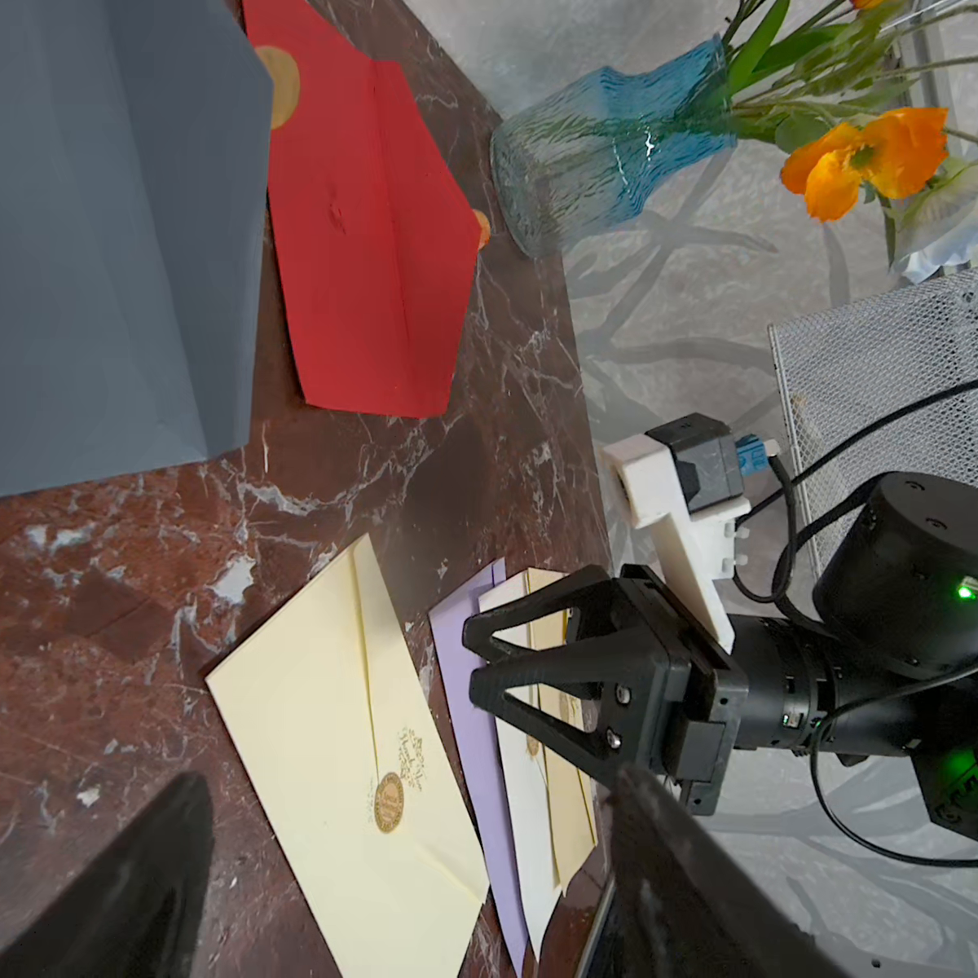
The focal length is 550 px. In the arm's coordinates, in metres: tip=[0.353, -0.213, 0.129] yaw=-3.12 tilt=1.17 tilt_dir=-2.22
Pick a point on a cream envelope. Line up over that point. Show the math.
Cream envelope: pixel (310, 720)
Going straight down, the gripper lands at: (71, 754)
Offset right in the image ≈ 0.094 m
Offset up in the image ≈ 0.005 m
Image right, in the arm's axes = (cos(yaw), sin(yaw)) = (cos(-3.12), sin(-3.12)) = (-1.000, -0.022)
Image up, in the arm's axes = (-sin(yaw), cos(yaw)) = (0.022, -1.000)
Move = offset right * image right + offset up * image up = 0.094 * (-1.000, -0.022) + 0.005 * (0.022, -1.000) = (-0.094, -0.007) m
New position = tip + move = (0.353, -0.213) + (-0.094, -0.007) = (0.259, -0.220) m
Distance to move = sqrt((-0.094)^2 + (-0.007)^2) = 0.094 m
Lined up to begin with (within 0.02 m)? 0.094 >= 0.02, so no
